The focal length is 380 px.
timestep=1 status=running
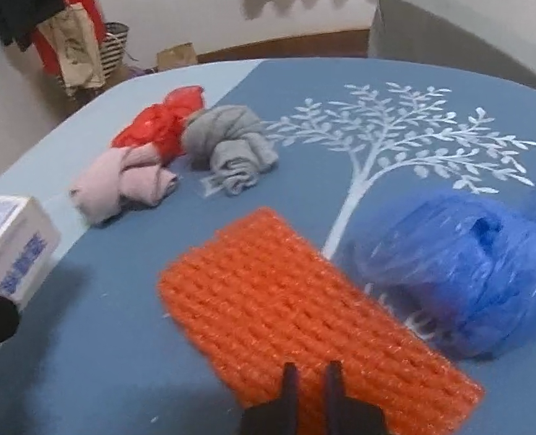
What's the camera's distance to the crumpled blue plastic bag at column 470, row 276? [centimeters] 10.8
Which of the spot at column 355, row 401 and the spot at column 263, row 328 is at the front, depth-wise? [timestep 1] spot at column 355, row 401
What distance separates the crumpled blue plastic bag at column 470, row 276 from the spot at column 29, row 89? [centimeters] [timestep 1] 175.3
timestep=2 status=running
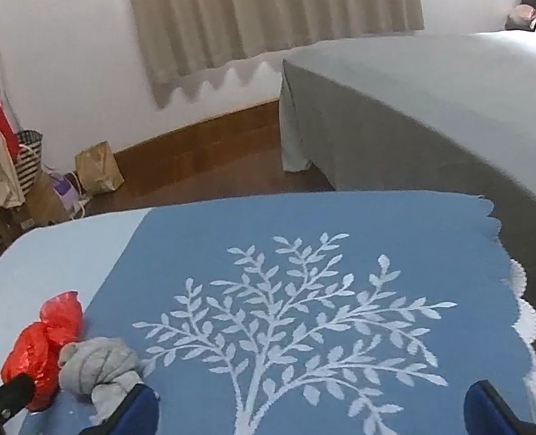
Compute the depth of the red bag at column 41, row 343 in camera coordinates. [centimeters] 21.2
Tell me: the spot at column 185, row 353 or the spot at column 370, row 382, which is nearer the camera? spot at column 370, row 382
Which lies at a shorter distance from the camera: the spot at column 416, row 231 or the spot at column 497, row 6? spot at column 416, row 231
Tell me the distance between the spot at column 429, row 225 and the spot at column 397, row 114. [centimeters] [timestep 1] 17.6
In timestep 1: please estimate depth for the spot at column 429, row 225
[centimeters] 12.6
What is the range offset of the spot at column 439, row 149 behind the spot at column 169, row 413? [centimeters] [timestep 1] 9.9
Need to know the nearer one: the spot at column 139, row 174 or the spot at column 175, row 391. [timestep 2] spot at column 175, row 391
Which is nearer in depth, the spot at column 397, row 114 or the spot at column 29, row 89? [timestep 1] spot at column 397, row 114
